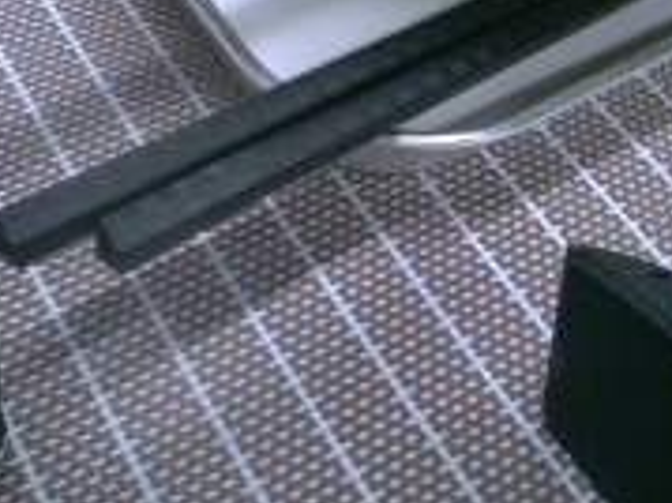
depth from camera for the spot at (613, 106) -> I'd estimate 15.7 cm.
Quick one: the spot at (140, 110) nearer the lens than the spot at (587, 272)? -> no
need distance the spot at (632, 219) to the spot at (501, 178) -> Roughly 2.2 cm in a straight line.
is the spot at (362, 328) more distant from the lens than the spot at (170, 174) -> yes
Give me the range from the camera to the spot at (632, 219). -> Estimated at 14.4 cm.
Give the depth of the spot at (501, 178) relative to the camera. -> Roughly 14.3 cm.
